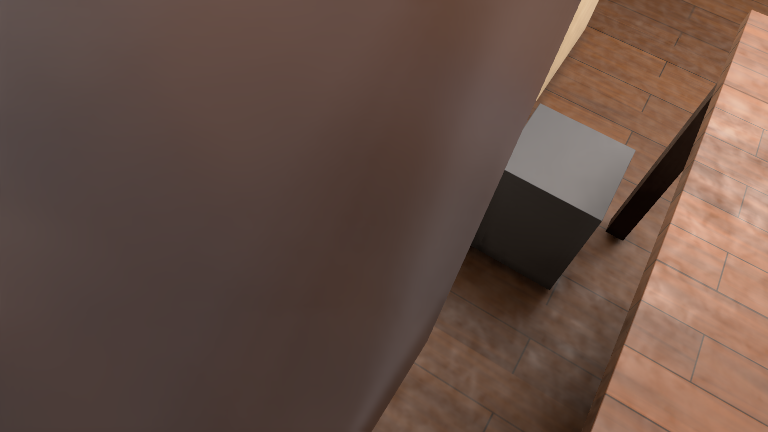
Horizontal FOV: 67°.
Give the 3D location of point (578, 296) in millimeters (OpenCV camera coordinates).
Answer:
(562, 233, 1667)

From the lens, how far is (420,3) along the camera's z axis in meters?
0.172

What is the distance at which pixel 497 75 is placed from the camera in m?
0.347

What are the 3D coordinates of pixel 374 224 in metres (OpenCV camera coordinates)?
(-0.004, 0.004, 0.262)

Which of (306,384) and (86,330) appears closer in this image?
(86,330)

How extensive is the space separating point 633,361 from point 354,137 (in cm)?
70.3

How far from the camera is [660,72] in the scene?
229.6cm

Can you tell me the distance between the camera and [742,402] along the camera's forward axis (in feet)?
2.437

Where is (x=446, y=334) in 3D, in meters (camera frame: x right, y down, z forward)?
(0.168, 0.319, 1.553)

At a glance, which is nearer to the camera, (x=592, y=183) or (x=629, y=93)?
(x=592, y=183)

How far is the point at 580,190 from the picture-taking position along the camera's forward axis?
1.420 m

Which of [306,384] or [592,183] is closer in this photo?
[306,384]

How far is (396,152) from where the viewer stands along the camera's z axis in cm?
23.3

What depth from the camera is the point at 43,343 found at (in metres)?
0.097

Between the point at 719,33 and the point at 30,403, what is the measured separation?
294.9 centimetres

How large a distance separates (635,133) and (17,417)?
7.317ft

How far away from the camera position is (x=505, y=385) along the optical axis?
4.891ft

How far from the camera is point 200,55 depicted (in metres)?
0.095

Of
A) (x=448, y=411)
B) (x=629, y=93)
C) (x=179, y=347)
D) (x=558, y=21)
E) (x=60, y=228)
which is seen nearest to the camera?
(x=60, y=228)

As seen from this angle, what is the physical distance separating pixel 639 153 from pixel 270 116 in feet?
6.957

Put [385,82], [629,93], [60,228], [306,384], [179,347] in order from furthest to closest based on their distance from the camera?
[629,93]
[306,384]
[385,82]
[179,347]
[60,228]

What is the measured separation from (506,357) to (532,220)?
1.218 ft

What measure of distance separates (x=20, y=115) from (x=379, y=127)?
5.31 inches
